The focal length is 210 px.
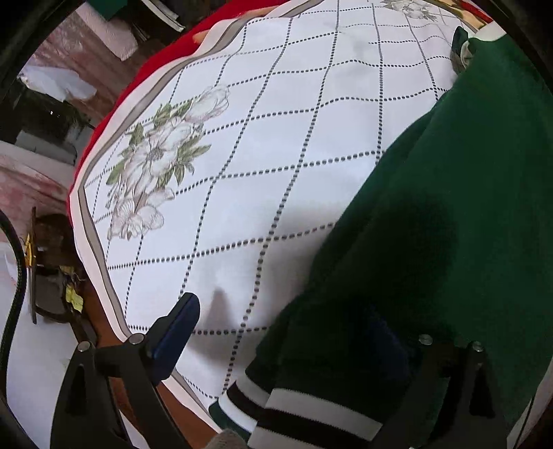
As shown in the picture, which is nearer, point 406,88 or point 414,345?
point 414,345

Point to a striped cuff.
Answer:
(297, 411)

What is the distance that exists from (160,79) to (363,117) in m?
0.247

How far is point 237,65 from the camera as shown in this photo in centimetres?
17.0

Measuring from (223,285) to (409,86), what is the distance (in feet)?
0.756

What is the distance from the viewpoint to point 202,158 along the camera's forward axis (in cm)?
16.0

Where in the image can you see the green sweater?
(449,225)

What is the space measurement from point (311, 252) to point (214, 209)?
0.245ft

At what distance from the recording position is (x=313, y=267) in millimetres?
123

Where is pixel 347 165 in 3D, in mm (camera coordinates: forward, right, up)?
(131, 48, 47)

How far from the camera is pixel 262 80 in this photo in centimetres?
16.1

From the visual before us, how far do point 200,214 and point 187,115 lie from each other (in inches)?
4.42

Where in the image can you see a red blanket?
(138, 79)

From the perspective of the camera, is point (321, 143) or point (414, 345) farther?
point (321, 143)

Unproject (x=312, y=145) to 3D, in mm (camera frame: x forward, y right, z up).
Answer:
(140, 27, 63)

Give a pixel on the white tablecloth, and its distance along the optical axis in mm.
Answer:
[259, 155], 148 mm

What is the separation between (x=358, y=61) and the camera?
143 millimetres

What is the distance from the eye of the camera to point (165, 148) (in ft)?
0.571

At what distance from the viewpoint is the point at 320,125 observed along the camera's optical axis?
14.1cm

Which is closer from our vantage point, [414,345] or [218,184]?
[414,345]

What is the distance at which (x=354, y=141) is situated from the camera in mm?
133
